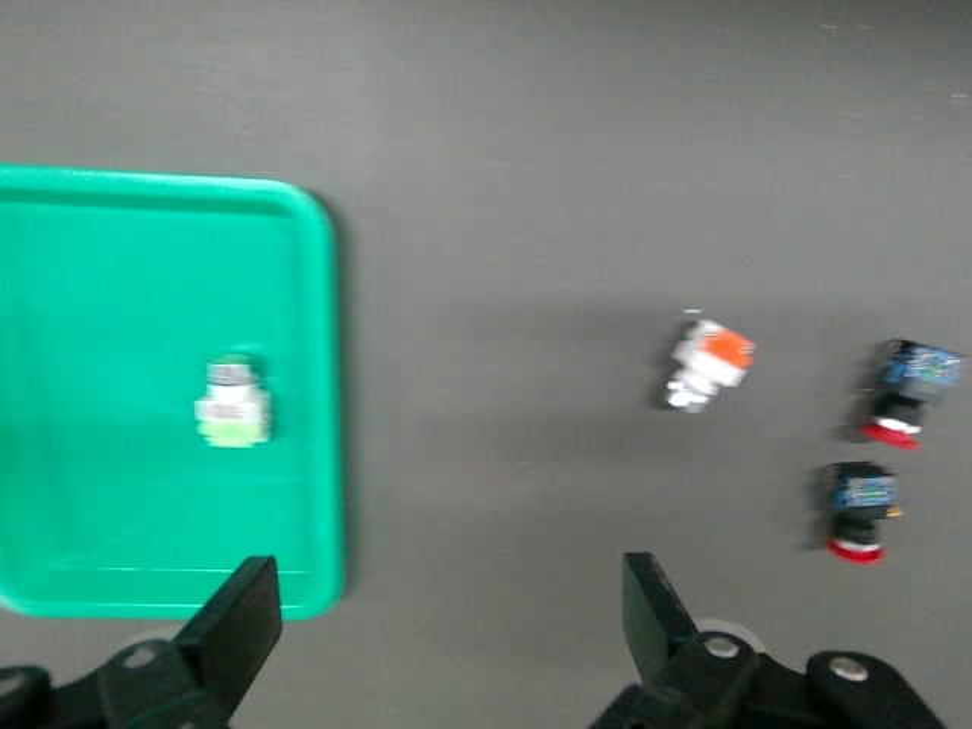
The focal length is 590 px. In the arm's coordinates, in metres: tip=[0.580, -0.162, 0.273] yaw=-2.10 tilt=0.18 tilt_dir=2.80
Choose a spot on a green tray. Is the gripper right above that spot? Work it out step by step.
Green tray: at (140, 277)
Where the gripper would land: (463, 356)
Gap right in the picture: about -0.222 m
Gap up in the picture: about 0.065 m
Picture right, in the arm's axes = (cos(yaw), sin(yaw)) = (cos(-2.10), sin(-2.10)) = (-0.505, -0.863)
Picture up, in the arm's axes = (-sin(yaw), cos(yaw)) = (0.863, -0.505)
Move = gap right * picture right + gap up * picture up = -0.222 * (-0.505, -0.863) + 0.065 * (0.863, -0.505) = (0.168, 0.159) m
Goal = tip + move = (0.580, -0.162) + (0.168, 0.159) = (0.748, -0.003) m
Distance to move = sqrt(0.168^2 + 0.159^2) = 0.231 m
Lined up (within 0.02 m)? 0.231 >= 0.02, so no
